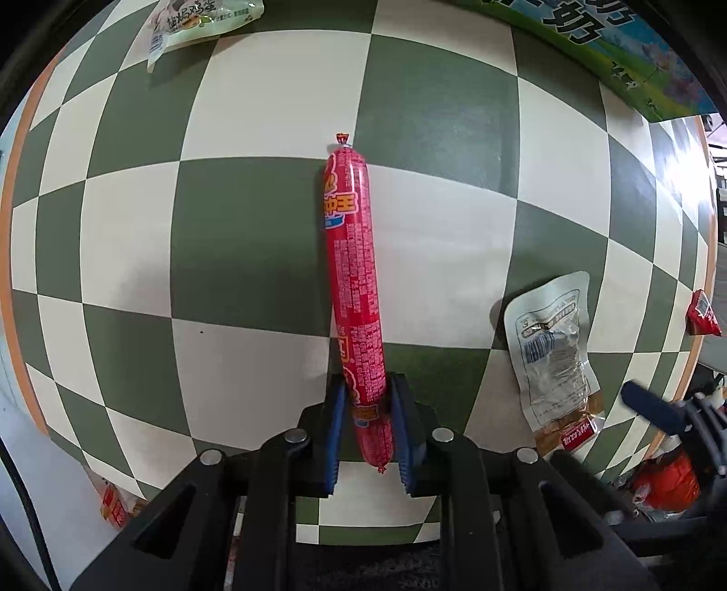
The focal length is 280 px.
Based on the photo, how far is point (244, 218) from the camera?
0.328 feet

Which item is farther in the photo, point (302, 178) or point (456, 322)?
point (456, 322)

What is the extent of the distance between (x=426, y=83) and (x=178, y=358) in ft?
0.557

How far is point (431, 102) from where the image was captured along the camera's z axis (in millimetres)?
93

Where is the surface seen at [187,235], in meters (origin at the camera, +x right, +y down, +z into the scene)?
(-0.076, -0.032, 0.098)

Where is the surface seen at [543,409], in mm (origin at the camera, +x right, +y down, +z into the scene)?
(106, 60, 135)

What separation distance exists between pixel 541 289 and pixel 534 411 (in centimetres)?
7.3

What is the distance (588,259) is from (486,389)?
9.4cm

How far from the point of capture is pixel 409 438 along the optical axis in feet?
0.237

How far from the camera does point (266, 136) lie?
9.2 centimetres

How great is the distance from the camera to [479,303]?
0.118m

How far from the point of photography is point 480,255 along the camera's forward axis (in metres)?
0.113

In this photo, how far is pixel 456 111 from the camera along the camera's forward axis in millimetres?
95

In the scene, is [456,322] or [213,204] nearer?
[213,204]

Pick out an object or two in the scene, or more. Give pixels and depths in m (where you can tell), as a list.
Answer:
- red-and-white wrapper [113, 503]
- green-and-blue carton [604, 49]
- green-and-cream checkered tabletop [255, 245]: 0.103 m
- pale-green printed snack bag [199, 22]
- red sausage stick [352, 291]: 0.093 m

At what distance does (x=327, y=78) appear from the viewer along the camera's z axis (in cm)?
8.7

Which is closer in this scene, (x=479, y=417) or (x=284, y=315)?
(x=284, y=315)

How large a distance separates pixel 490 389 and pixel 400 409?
0.069m
